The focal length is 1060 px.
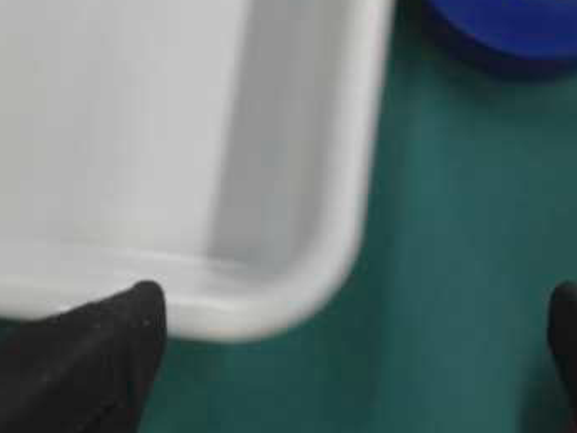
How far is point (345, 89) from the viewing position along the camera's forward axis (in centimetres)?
26.8

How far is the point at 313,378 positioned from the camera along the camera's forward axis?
290 millimetres

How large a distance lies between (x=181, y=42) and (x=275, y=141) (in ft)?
0.136

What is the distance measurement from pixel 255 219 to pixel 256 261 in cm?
1.3

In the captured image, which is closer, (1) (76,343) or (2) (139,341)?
(1) (76,343)

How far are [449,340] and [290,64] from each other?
0.092 m

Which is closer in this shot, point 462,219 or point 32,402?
point 32,402

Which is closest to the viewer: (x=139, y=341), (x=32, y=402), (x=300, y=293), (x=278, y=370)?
(x=32, y=402)

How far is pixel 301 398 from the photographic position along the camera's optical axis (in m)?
0.289

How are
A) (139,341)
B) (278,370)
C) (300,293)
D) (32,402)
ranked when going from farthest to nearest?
1. (278,370)
2. (300,293)
3. (139,341)
4. (32,402)

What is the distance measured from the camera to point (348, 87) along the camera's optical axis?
268mm

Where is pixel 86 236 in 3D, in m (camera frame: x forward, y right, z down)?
(0.302, -0.057, 0.006)

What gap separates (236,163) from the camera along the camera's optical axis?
0.307 metres

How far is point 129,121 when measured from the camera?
31.0 cm

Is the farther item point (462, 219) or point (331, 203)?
point (462, 219)

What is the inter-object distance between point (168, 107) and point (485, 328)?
11.1cm

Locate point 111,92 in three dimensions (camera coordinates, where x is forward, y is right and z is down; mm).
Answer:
(313, -51, -36)

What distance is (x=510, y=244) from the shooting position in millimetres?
299

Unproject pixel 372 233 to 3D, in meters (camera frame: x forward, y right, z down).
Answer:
(0.301, 0.024, 0.005)

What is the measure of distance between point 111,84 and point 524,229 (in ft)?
0.414

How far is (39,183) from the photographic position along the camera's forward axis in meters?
0.306

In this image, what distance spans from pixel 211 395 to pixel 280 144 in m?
0.073

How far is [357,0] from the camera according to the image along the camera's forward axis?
0.274 metres
